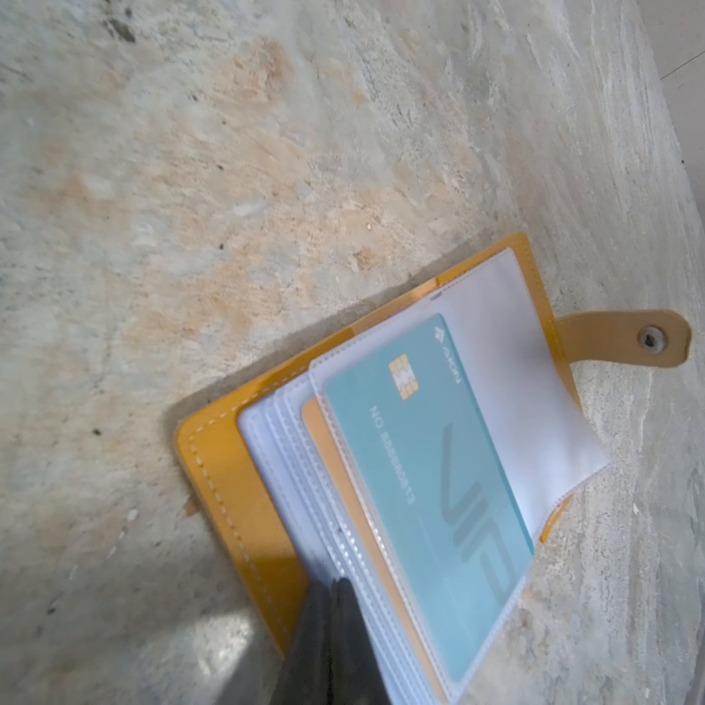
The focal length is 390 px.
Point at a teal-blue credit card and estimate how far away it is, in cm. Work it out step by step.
Pixel: (404, 402)
Edges: (381, 348), (492, 628)
Size in the image = √((492 - 381)² + (628 - 348)²) = 301 px
Physical size ≈ 8.7 cm
Depth = focal length · physical size / size in the image = 390 · 8.7 / 301 = 11.3 cm
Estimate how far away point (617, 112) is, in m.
0.330
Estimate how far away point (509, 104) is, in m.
0.215
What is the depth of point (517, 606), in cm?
14.9
